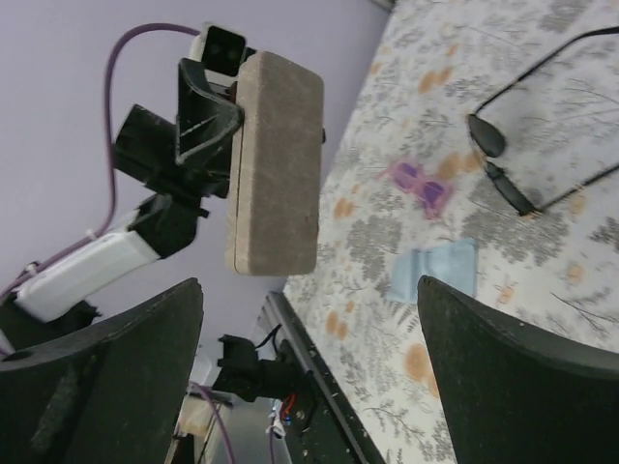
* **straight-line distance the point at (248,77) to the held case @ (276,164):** 2.6 inches.
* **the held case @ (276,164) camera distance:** 10.6 inches.
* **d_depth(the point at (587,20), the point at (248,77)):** 3.3 inches.
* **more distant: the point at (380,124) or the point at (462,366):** The point at (380,124).
